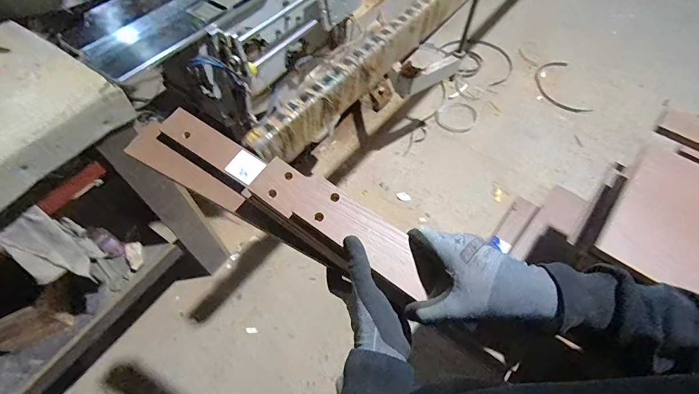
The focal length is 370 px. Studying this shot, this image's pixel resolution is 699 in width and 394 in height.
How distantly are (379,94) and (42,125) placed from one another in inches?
63.11

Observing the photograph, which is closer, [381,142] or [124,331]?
[124,331]

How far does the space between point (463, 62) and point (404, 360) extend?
2.272 m

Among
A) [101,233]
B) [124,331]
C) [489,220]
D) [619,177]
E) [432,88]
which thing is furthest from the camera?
[432,88]

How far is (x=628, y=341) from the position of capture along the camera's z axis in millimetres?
332

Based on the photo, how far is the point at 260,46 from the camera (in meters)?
1.135

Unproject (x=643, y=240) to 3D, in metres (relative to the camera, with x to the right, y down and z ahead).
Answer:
(0.580, 0.086, 0.723)

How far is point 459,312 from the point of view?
1.211ft

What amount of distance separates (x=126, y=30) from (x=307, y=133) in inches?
21.79

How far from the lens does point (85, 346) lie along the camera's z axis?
1208mm

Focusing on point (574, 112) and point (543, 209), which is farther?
point (574, 112)

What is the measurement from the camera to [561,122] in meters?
2.194

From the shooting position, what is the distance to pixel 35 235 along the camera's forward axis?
86.2cm

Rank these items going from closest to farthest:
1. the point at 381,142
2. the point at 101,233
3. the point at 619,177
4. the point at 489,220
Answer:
the point at 619,177, the point at 101,233, the point at 489,220, the point at 381,142

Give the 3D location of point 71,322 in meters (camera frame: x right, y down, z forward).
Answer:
(-0.870, 0.391, 1.149)

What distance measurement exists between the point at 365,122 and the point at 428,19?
3.194 ft

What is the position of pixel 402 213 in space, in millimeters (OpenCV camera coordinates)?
(253, 78, 1757)

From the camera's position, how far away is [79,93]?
81.2 cm

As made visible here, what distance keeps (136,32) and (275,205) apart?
0.806m

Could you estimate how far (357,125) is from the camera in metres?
2.037

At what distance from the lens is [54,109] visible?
0.791m

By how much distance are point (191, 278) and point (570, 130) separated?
7.177 ft

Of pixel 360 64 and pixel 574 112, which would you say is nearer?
pixel 360 64
